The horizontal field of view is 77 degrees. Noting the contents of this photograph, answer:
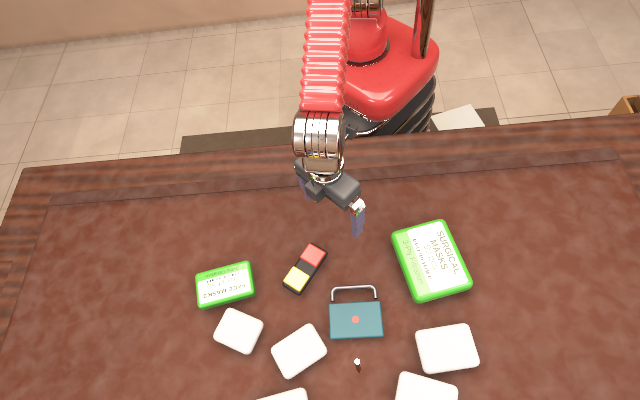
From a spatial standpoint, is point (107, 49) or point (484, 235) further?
point (107, 49)

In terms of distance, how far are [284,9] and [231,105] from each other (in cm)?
79.2

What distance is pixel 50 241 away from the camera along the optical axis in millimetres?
1107

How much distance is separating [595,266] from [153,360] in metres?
1.04

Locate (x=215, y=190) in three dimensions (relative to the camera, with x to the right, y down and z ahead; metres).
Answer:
(-0.293, -0.027, 1.122)

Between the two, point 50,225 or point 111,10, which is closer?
point 50,225

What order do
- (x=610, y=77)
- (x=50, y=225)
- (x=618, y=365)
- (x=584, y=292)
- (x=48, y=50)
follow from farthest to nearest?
(x=48, y=50)
(x=610, y=77)
(x=50, y=225)
(x=584, y=292)
(x=618, y=365)

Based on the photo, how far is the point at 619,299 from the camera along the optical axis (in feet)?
2.89

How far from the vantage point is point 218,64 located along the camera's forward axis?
2.49 metres

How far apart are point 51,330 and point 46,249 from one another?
23.4 cm

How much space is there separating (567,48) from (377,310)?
215.0cm

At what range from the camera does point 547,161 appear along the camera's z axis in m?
1.05

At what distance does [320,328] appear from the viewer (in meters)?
0.92

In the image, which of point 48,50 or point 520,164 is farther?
point 48,50

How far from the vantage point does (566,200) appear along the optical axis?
100.5 cm

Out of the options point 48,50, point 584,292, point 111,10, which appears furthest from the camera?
point 48,50

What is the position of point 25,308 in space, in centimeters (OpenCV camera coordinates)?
(-74.9, 27.6, 101.9)

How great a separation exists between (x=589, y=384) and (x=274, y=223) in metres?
0.78

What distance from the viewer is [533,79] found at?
2.17m

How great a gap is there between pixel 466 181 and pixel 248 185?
1.936 ft

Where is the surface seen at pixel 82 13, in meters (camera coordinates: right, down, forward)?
(-1.526, -1.198, 2.573)

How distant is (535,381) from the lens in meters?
0.82

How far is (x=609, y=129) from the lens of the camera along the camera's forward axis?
1142mm
